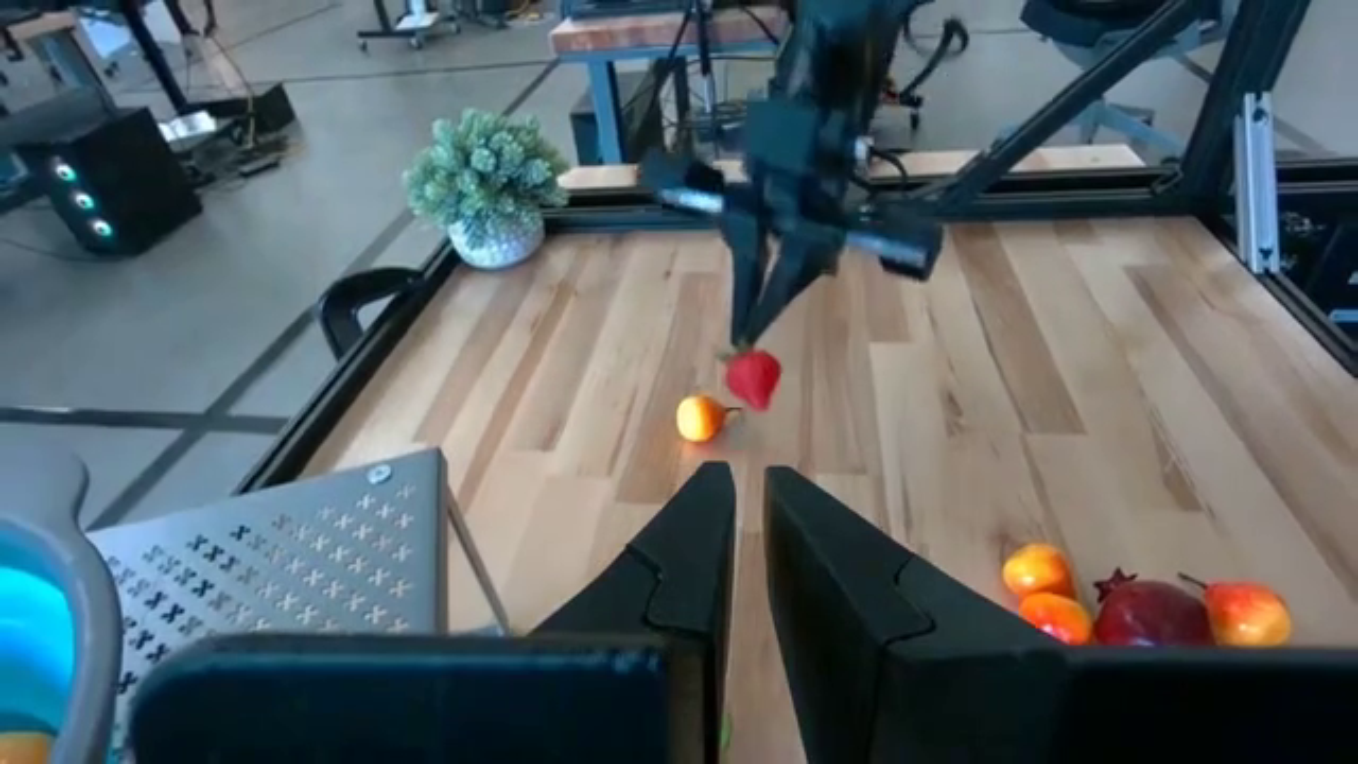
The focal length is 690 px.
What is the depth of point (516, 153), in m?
0.618
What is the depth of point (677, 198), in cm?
43.3
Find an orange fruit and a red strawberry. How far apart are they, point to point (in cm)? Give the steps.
Orange fruit: pixel (1034, 571), depth ≈ 34.4 cm
Red strawberry: pixel (752, 368), depth ≈ 38.2 cm
Gap in the image plane ≈ 17.3 cm
Depth gap = 38.2 − 34.4 = 3.8 cm
Total distance = √(gap in the image plane² + depth gap²) = √(17.3² + 3.8²) = 17.7 cm
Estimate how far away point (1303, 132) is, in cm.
266.8
